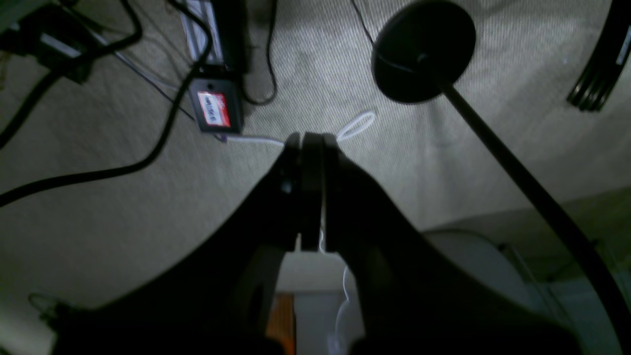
Q1. checking depth order, the surface at (115, 285) or the red-labelled box near (217, 110) nearer the camera?
A1. The red-labelled box near (217, 110) is nearer.

Q2. 0.81m: is the surface at (487, 257) farther than that from the camera?
A2. yes

Q3. What's farther from the viewpoint: the surface at (484, 60) or the surface at (469, 220)?
A3. It would be the surface at (469, 220).

Q4. how about the surface at (246, 177), is it farther than 0.4m from the camera
A4. yes

Q5. the depth at the surface at (269, 157)?
A5. Estimated at 0.795m.

Q6. Is it more than 0.2m from the camera to the surface at (493, 134)?
A6. yes

Q7. Kindly provide the distance between the surface at (493, 134) and the red-labelled box near (217, 110).
A7. Somewhere around 0.509m.

